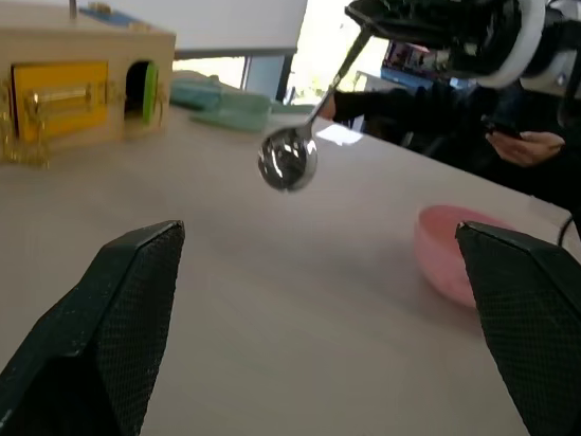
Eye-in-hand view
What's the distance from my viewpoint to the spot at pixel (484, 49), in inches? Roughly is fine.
10 inches
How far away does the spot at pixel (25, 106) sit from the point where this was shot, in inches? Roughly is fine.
15 inches
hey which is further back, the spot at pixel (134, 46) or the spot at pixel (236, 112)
The spot at pixel (236, 112)
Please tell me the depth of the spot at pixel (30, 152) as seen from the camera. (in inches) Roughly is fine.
16 inches
